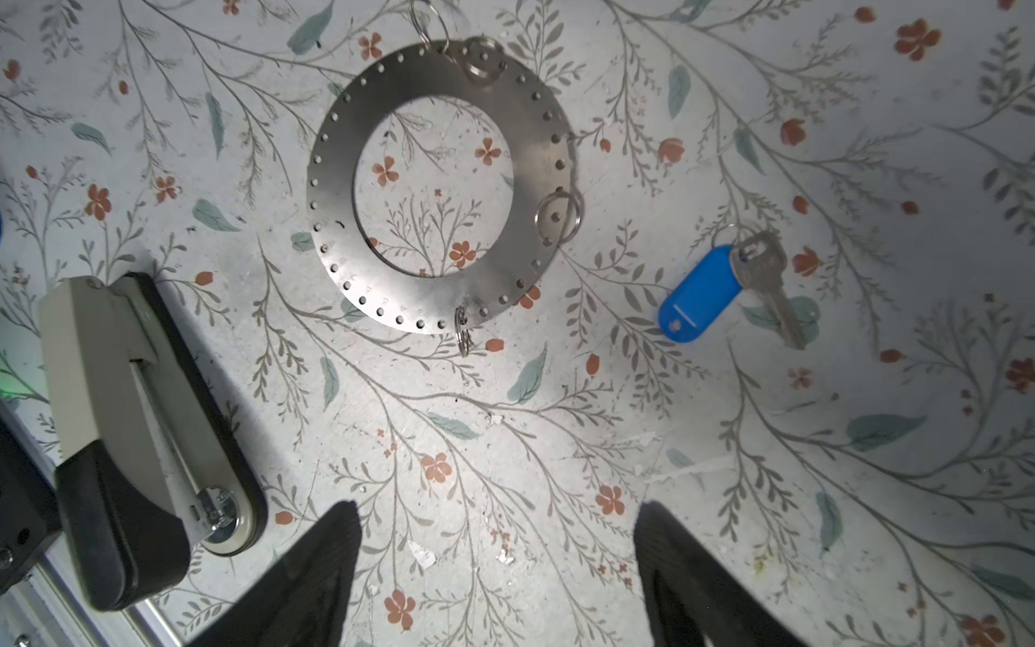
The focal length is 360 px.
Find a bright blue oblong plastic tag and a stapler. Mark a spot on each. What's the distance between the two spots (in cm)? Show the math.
Bright blue oblong plastic tag: pixel (695, 304), depth ≈ 16.8 cm
Stapler: pixel (159, 490), depth ≈ 16.4 cm
Gap across the image ≈ 25.7 cm
Depth gap = 16.8 - 16.4 = 0.4 cm
Total distance = √(gap across the image² + depth gap²) = √(25.7² + 0.4²) = 25.7 cm
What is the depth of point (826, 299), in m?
0.165
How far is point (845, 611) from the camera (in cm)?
16.4
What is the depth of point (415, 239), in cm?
19.0
